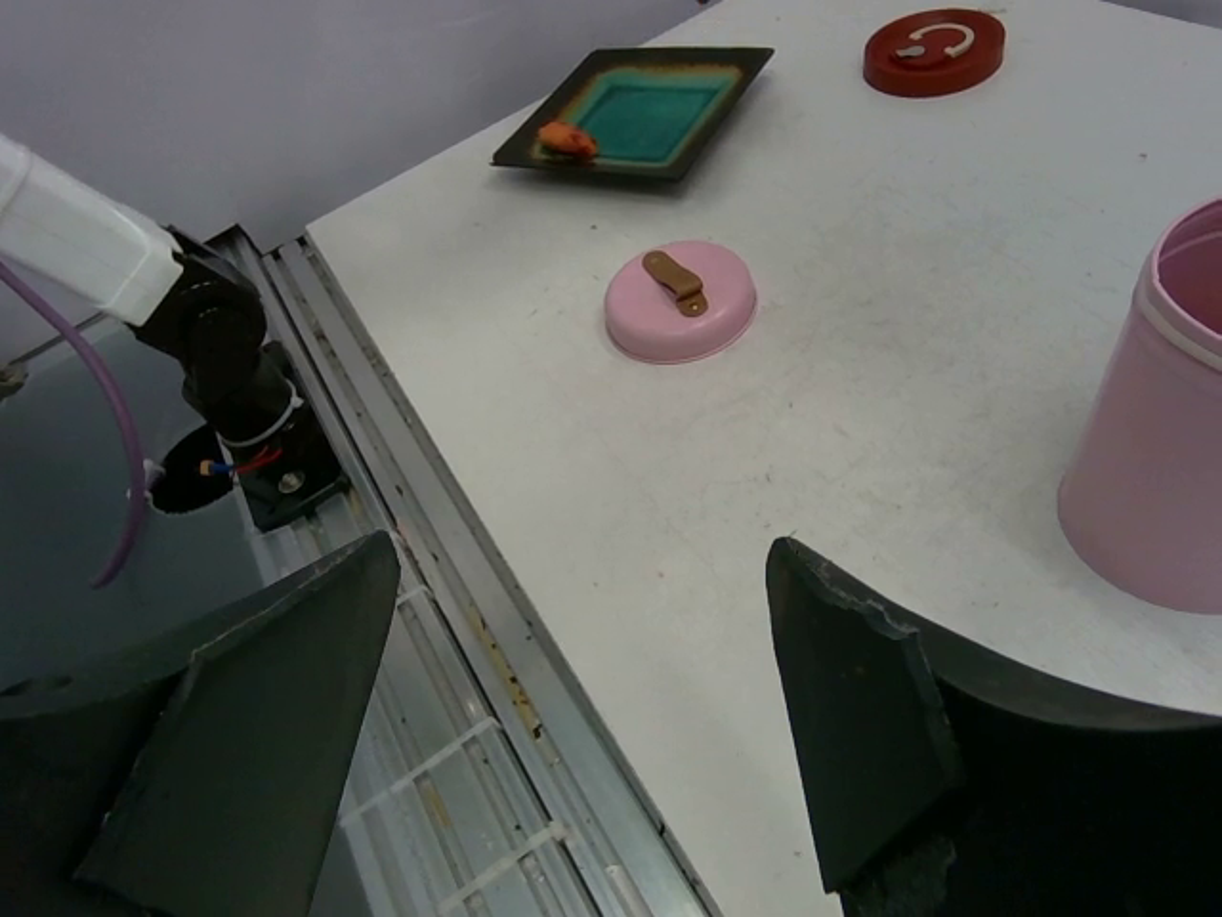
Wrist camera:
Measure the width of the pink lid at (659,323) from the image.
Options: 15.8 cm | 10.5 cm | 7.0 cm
10.5 cm
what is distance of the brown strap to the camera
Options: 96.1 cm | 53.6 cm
53.6 cm
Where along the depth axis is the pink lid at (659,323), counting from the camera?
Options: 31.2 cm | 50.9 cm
50.9 cm
